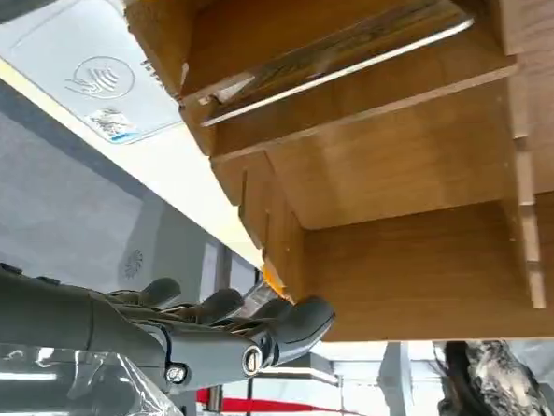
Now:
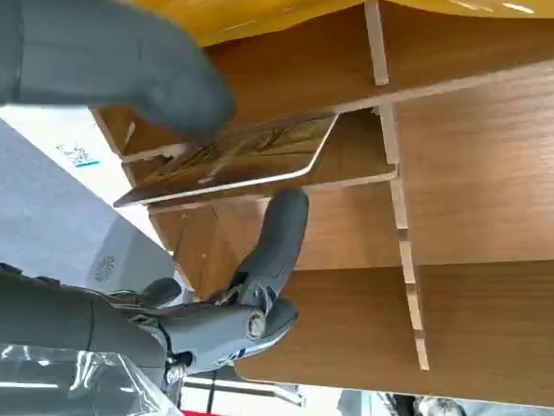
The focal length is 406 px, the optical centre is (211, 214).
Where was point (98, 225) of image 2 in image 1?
[121, 223]
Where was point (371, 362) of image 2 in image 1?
[469, 308]
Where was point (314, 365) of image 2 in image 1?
[402, 319]
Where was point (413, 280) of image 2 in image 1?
[531, 201]
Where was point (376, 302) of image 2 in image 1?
[464, 243]
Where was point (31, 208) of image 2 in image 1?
[53, 211]
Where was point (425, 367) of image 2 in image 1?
[539, 306]
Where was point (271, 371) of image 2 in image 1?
[352, 330]
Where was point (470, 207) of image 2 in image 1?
out of view
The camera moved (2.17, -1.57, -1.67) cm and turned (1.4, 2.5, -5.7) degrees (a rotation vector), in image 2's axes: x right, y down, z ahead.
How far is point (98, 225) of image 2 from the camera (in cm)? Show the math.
In image 1: (121, 223)
Lens distortion: small
Without the rotation = (121, 223) rotated by (-1.4, -2.5, 5.7) degrees = (101, 223)
Disparity in x = 101 − 98 = 3 px, too small to triangulate
Depth by eye ≈ 216.3 cm
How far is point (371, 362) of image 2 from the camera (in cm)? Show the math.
In image 1: (469, 308)
Lens distortion: small
Without the rotation = (469, 308) rotated by (-1.4, -2.5, 5.7) degrees = (436, 340)
Disparity in x = 436 − 371 = 65 px
Pixels from centre = 436 − 211 = 225 px
Depth = (focal length × move right − pixels from centre × move ahead) ÷ disparity = (406 × 2.17 − 225 × (-1.67)) ÷ 65 = (881.02 − (-375.75)) ÷ 65 = 1256.77 ÷ 65 = 19.3 cm
